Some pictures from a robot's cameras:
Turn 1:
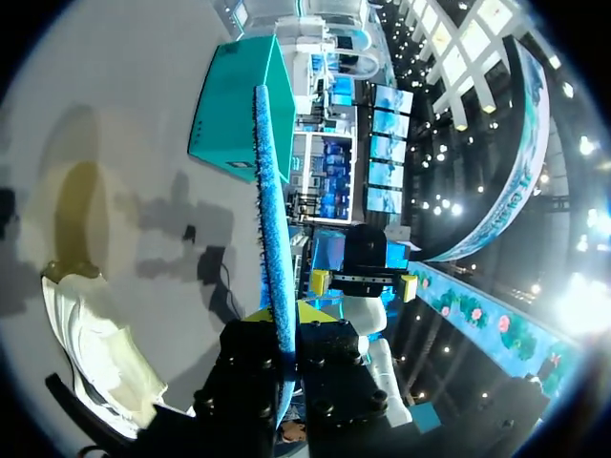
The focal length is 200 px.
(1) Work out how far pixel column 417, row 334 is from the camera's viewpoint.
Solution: 16 ft
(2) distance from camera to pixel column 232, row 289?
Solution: 2 ft
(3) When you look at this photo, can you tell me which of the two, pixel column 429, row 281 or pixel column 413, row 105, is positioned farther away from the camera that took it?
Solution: pixel column 413, row 105
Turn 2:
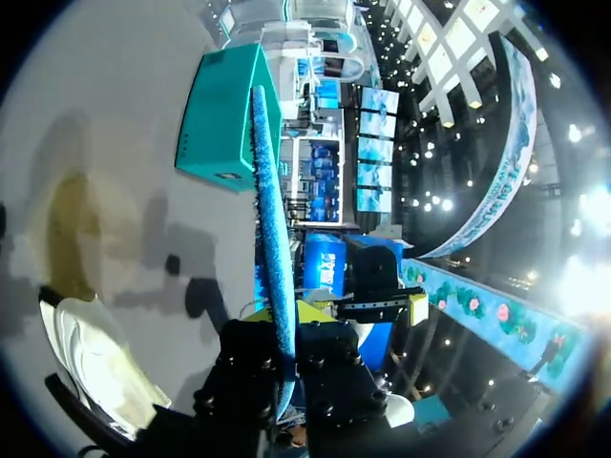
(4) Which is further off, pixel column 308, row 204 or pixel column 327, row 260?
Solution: pixel column 308, row 204
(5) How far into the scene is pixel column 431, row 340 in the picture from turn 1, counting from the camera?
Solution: 14 ft
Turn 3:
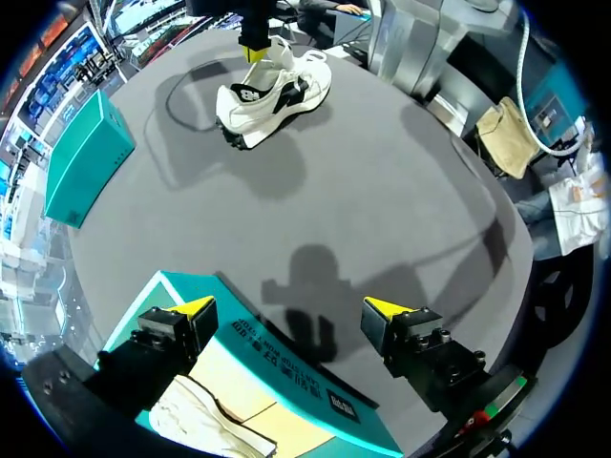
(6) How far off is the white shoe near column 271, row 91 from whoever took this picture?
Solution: 1 ft
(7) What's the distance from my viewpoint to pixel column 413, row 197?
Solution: 1 ft
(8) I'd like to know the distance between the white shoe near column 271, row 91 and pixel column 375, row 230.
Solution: 1 ft
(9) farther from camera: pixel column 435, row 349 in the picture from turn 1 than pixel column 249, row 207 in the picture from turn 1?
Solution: yes
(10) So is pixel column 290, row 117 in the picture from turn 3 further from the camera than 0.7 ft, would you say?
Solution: yes
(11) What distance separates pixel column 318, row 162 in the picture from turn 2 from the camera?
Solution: 22 ft
